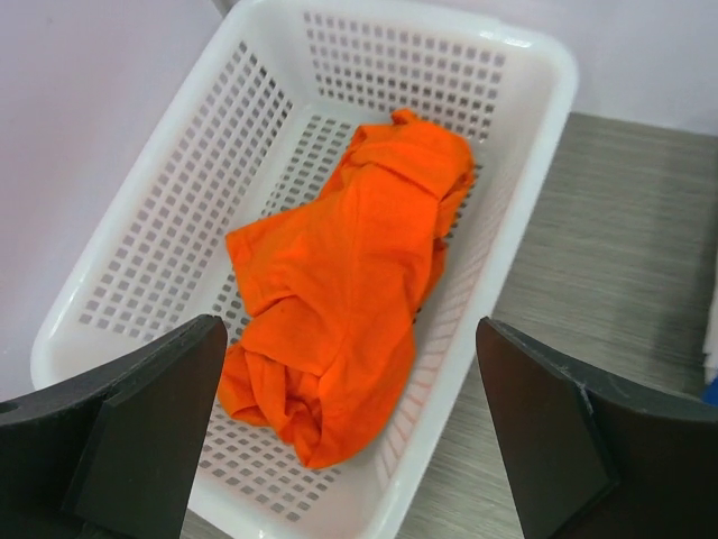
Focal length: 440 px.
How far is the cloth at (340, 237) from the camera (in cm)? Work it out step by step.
Actual span ≈ 24.3 cm
Edges: (276, 432), (377, 126)
Apparent span = √((377 - 276)² + (432 - 126)²) = 322 px
Depth = focal length · actual span / apparent span = 440 · 24.3 / 322 = 33.2 cm
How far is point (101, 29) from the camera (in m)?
0.278
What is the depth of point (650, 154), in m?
0.347
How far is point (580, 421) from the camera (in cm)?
8.2
